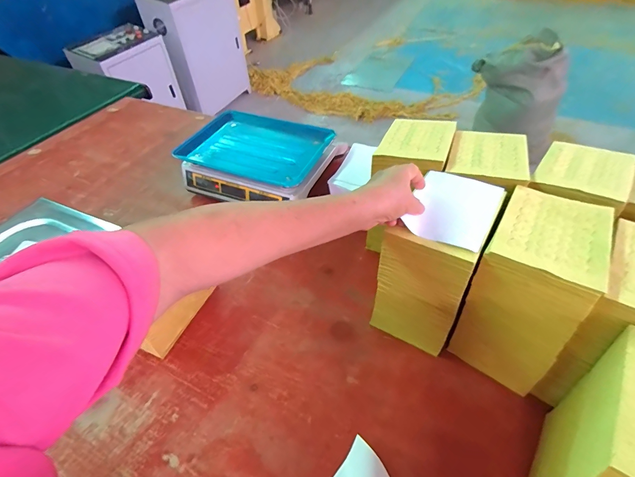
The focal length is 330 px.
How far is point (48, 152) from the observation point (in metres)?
0.973

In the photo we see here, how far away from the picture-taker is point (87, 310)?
21.8 centimetres

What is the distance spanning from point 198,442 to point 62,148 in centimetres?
97.5

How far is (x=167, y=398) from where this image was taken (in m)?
0.494

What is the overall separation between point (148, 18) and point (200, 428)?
2567 millimetres

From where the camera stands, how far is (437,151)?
538mm

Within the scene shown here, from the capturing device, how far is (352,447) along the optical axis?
0.433 meters

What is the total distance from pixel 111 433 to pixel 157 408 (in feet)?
0.212

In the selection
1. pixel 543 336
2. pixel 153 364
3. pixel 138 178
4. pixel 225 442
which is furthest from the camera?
pixel 138 178

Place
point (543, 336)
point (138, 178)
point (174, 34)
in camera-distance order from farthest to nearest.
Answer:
point (174, 34) → point (138, 178) → point (543, 336)

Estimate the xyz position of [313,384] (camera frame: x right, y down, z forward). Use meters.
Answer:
(-0.006, 0.223, 0.502)

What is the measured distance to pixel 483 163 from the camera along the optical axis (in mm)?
524

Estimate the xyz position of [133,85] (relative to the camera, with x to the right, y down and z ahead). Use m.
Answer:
(-0.701, -0.583, 1.248)

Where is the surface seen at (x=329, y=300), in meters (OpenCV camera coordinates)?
(0.022, 0.114, 0.605)

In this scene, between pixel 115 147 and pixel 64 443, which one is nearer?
pixel 64 443

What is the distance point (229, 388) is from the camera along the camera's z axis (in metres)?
0.503

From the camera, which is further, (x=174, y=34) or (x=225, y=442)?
(x=174, y=34)

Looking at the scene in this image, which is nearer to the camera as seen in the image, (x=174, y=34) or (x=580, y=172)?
(x=580, y=172)

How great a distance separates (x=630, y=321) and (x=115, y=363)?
489 millimetres

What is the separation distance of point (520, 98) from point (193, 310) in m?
2.063

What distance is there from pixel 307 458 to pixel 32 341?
0.368 m

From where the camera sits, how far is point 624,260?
381 millimetres

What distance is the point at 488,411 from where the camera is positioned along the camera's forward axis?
450mm
